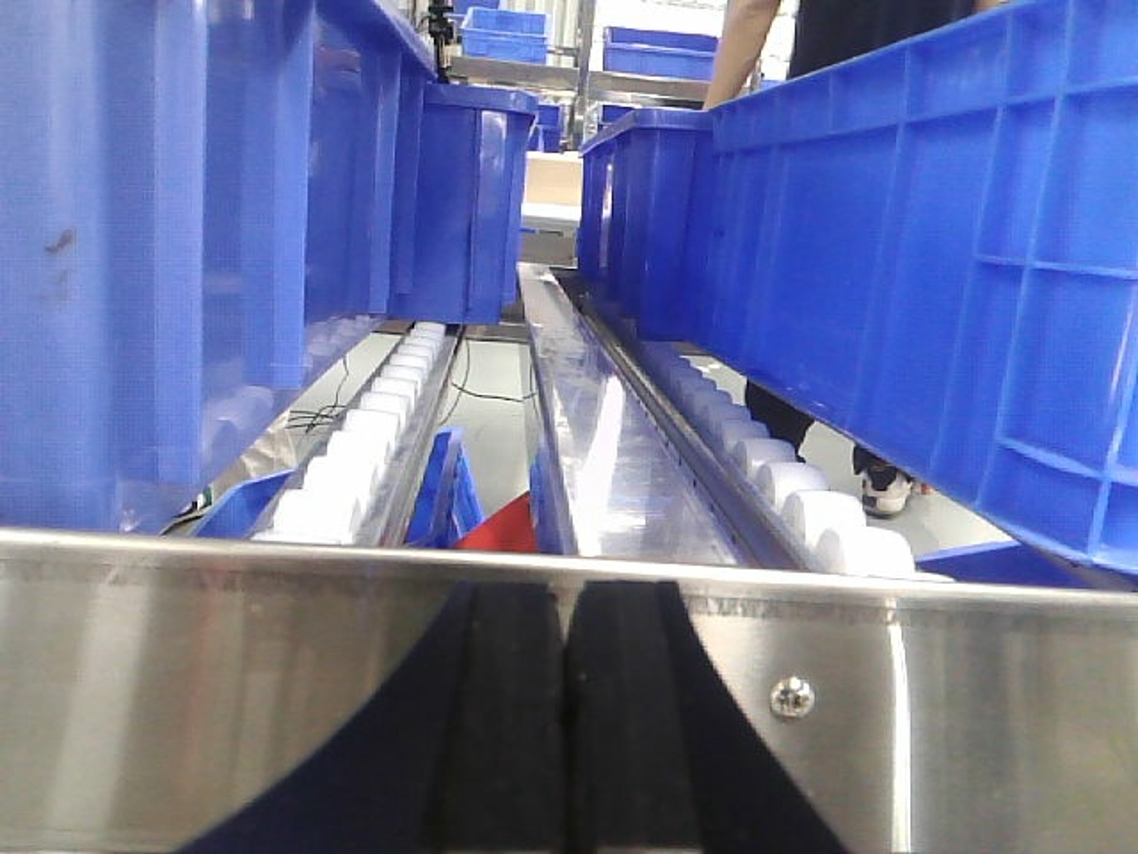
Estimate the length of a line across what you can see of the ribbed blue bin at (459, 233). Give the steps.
Actual span ≈ 17.7 cm
Opposite edges: (450, 321), (476, 88)
Span in pixels = √((476 - 450)² + (321 - 88)²) = 234 px
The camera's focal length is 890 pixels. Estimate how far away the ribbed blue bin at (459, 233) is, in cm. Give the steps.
Depth = focal length × actual span / span in pixels = 890 × 17.7 / 234 = 67.3 cm
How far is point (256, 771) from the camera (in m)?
0.190
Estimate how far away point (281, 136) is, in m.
0.313
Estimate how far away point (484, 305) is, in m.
0.700
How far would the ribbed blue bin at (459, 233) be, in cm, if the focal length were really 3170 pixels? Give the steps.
Depth = focal length × actual span / span in pixels = 3170 × 17.7 / 234 = 239.8 cm
